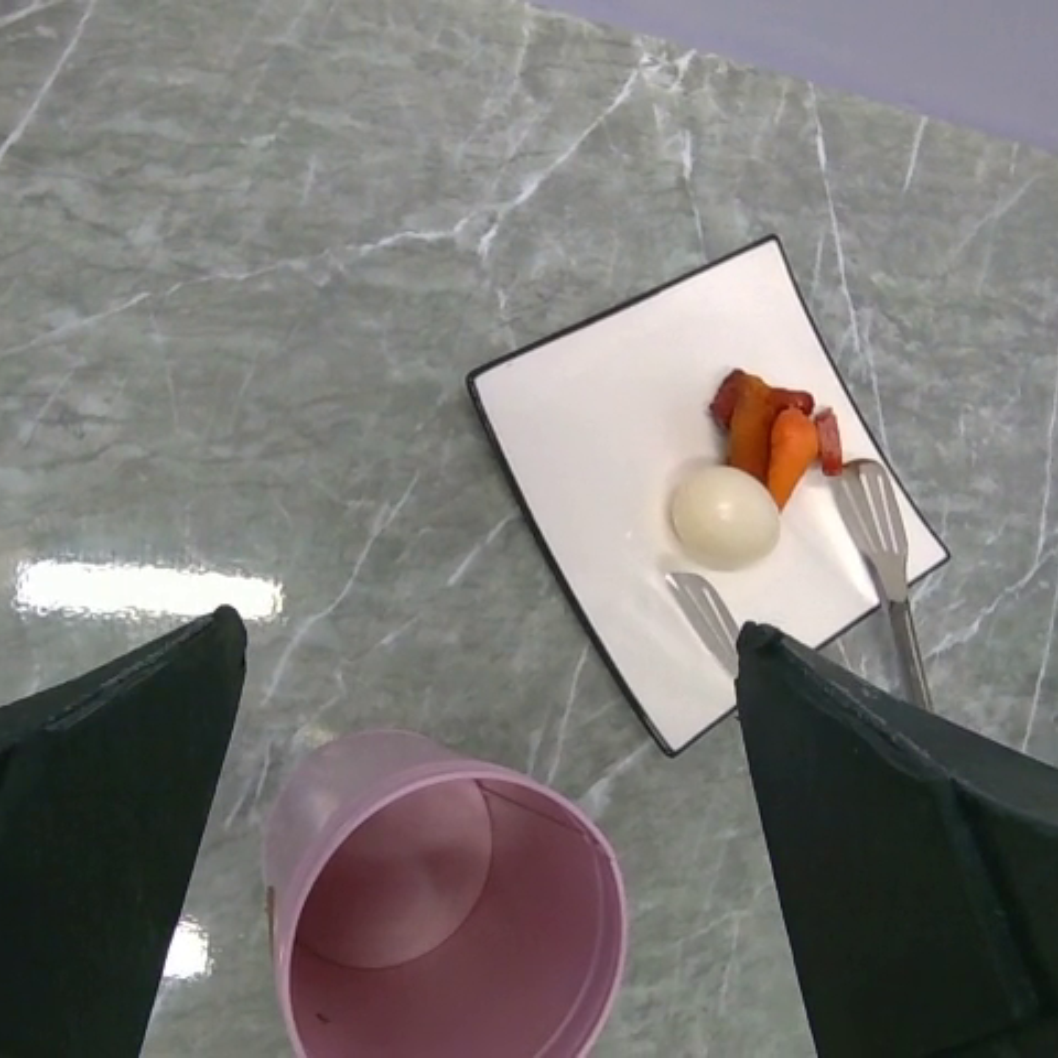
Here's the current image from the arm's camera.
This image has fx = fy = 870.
[request] Does a 1 inch opening suffice to grasp the white ball at (724, 508) across its width? Reply YES or NO.
[reply] NO
[request] How much distance separates the camera from the white ball at (724, 508) in inches?
[reply] 17.1 inches
[request] camera to the white square plate at (596, 419) distance pls
In inches, please.
[reply] 17.8 inches
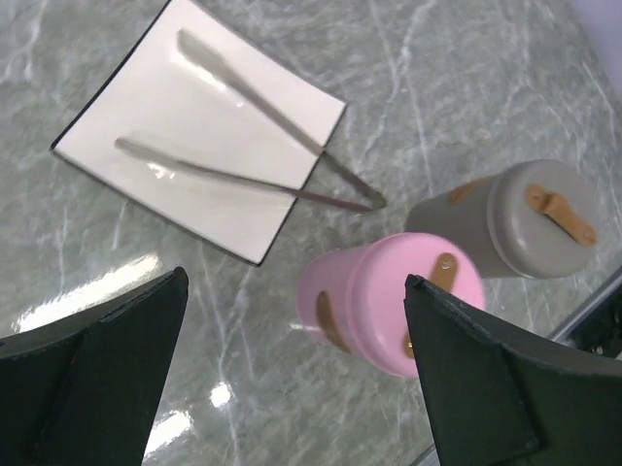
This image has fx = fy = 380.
[request] Does a 1.4 inches opening suffice to grasp the brown strap at (551, 204) across its width? Reply YES or NO.
[reply] YES
[request] How much distance separates the camera from the lid at (535, 245) in inches?
[reply] 12.5 inches
[request] camera to the brown strap at (551, 204) distance pls
In inches, please.
[reply] 12.2 inches
